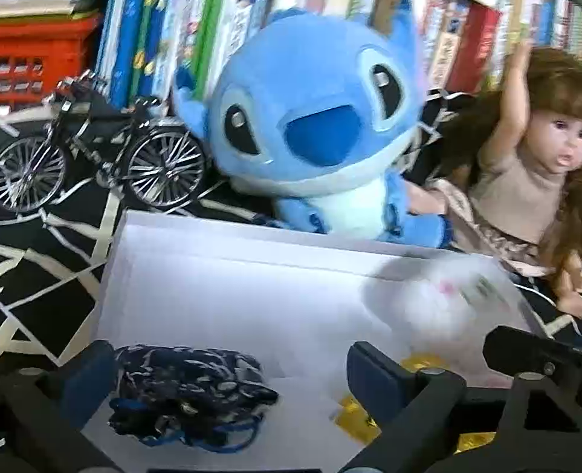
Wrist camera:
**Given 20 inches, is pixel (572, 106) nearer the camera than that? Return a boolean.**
true

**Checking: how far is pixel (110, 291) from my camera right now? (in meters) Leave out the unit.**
0.235

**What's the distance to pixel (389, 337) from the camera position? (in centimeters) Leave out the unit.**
29.5

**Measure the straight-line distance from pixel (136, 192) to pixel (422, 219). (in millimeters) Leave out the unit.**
230

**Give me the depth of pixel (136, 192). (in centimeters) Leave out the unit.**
34.5

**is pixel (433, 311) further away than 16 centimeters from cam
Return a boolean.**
true

